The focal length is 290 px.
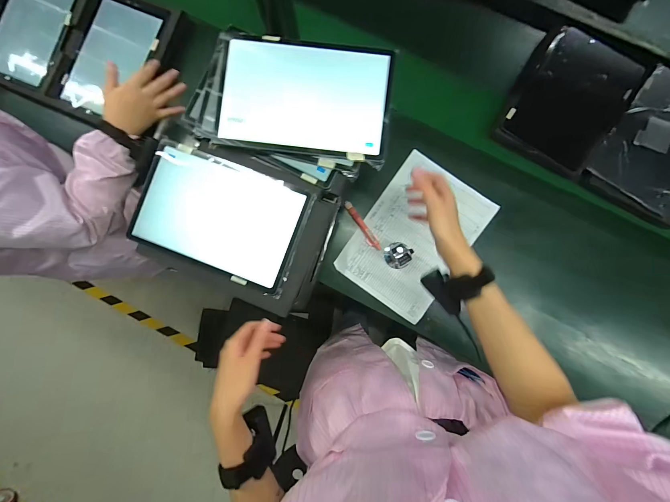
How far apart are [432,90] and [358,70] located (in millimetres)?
291

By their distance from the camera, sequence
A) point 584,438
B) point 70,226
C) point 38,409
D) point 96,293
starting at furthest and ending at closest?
point 38,409, point 96,293, point 70,226, point 584,438

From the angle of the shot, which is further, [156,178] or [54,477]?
[54,477]

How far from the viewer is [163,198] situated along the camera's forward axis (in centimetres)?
45.6

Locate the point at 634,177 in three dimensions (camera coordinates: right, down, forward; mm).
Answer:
(596, -148, 579)

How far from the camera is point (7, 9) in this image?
0.679m

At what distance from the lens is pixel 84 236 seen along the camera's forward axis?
0.548 metres

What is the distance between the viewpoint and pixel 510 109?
23.31 inches

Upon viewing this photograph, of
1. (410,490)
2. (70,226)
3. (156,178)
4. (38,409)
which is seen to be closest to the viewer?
(410,490)

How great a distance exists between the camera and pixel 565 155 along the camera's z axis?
0.567 meters

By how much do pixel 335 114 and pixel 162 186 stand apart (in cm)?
29.1

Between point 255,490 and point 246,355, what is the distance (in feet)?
0.487

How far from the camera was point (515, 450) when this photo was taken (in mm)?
232

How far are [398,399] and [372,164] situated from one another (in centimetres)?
32.7

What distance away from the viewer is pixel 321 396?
0.424 metres

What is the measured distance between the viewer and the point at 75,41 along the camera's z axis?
0.658 m

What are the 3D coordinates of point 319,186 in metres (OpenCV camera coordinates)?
(-0.023, -0.098, 0.443)

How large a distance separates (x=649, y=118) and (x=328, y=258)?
0.712m

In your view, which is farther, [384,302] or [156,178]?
[384,302]

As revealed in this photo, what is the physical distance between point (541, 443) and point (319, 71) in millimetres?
517

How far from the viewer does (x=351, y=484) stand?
0.224 m

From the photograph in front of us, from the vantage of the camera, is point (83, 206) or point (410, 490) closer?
point (410, 490)

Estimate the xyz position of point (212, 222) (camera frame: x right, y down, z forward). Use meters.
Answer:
(-0.200, -0.046, 0.476)
